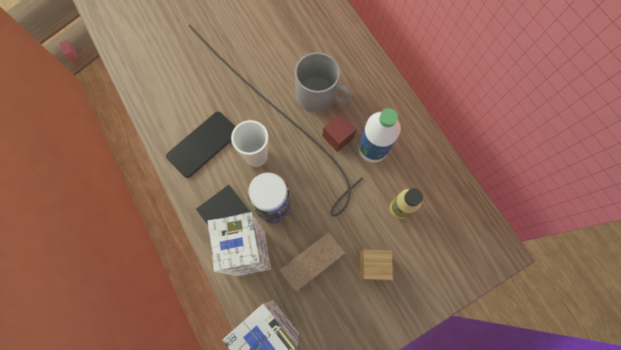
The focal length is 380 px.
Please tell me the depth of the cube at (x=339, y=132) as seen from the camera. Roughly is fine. 76cm
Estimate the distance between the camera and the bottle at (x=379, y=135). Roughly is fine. 68cm
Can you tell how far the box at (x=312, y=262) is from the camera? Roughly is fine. 70cm
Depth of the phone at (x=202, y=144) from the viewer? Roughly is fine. 79cm
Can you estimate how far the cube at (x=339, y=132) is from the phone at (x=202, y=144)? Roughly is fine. 28cm
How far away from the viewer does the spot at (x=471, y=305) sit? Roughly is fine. 153cm
